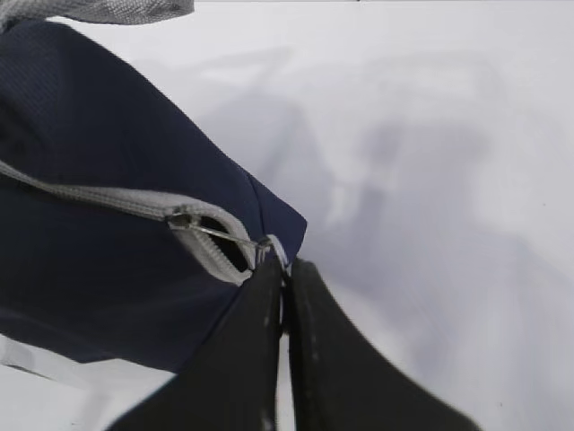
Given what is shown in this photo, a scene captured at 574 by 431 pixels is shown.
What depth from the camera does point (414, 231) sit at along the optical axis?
0.302m

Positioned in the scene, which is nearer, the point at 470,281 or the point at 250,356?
the point at 250,356

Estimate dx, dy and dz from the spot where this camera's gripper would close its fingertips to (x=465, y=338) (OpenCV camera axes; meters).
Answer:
(0.104, 0.056, 0.138)

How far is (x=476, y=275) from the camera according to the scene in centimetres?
27.8

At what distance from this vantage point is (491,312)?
0.868ft

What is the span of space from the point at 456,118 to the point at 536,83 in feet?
0.228

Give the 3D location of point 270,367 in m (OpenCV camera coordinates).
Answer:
(-0.003, 0.027, 0.072)

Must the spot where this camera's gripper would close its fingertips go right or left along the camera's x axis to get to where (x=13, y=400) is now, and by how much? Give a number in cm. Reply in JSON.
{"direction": "left", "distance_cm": 18.2}

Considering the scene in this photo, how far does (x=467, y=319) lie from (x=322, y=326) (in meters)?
0.211

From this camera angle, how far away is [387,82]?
0.384m

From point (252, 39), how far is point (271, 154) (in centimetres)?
16.1

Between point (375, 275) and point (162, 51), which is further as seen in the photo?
point (162, 51)

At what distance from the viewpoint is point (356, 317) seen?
0.909 feet

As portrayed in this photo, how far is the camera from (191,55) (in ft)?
1.551

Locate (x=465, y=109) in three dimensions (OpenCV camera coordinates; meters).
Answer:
(0.140, -0.071, 0.351)

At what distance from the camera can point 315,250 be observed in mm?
308

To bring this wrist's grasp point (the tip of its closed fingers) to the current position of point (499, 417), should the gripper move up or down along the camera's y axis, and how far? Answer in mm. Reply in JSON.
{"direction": "down", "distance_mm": 90}

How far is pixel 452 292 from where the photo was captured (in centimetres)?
27.4

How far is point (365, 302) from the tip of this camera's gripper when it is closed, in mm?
173

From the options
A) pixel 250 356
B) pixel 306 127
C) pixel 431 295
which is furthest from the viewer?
pixel 306 127

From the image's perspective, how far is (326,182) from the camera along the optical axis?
33.8cm

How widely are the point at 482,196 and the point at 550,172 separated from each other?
0.159ft

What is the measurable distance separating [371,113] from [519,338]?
199mm

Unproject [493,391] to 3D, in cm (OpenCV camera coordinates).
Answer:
(11.2, 10.5, 24.2)

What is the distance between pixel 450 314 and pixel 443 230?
58mm

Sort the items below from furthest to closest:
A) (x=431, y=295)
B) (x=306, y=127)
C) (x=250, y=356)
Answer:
(x=306, y=127) > (x=431, y=295) > (x=250, y=356)
